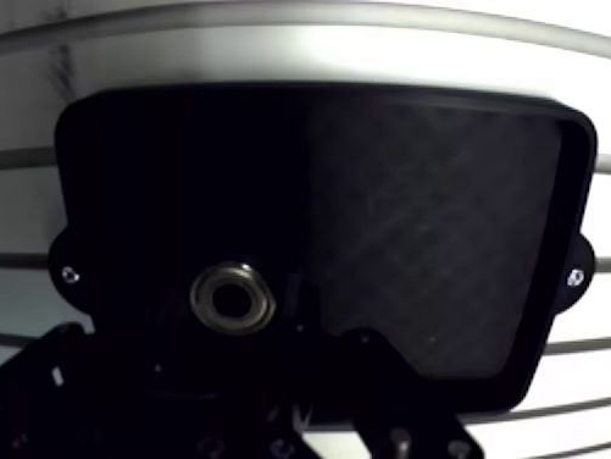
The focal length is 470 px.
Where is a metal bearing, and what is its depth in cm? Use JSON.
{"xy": [228, 275], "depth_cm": 17.8}
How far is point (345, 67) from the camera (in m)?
0.156
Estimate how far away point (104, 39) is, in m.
0.148
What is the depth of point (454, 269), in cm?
18.9
